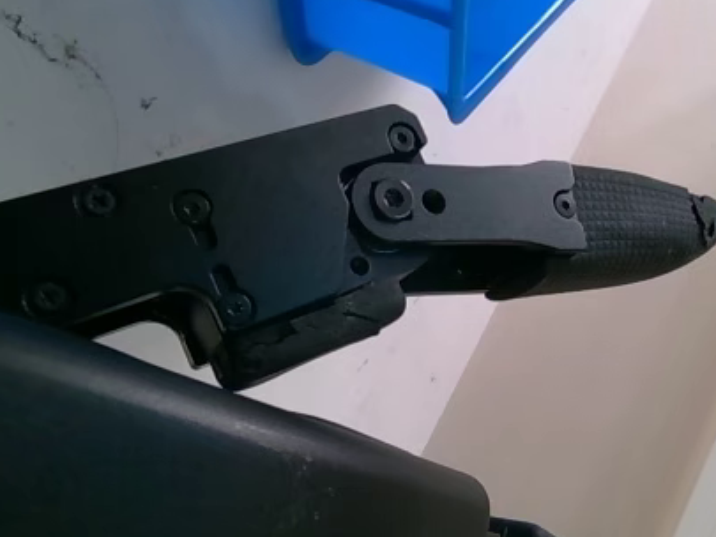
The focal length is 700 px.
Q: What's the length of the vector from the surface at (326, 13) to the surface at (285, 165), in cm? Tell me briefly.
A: The straight-line distance between the surface at (326, 13) and the surface at (285, 165) is 15.0 centimetres.
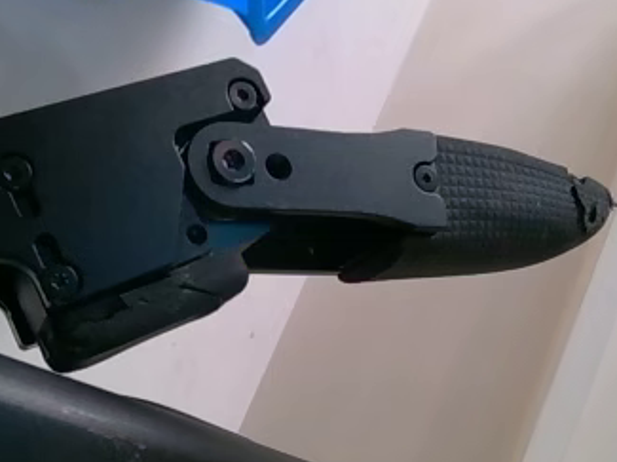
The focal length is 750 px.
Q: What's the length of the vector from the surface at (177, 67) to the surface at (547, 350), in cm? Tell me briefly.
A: The straight-line distance between the surface at (177, 67) and the surface at (547, 350) is 45.7 centimetres.
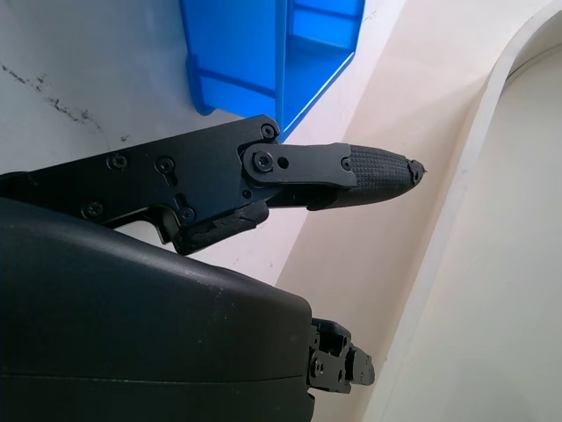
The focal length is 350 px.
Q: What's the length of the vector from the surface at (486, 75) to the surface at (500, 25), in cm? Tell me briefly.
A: The straight-line distance between the surface at (486, 75) and the surface at (500, 25) is 11.0 centimetres.
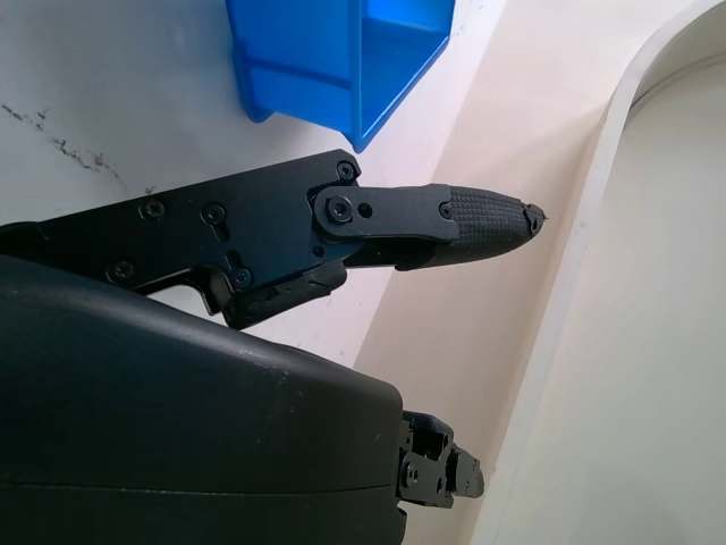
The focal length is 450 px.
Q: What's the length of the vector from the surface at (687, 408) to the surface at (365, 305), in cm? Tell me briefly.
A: The straight-line distance between the surface at (687, 408) and the surface at (365, 305) is 49.8 centimetres.
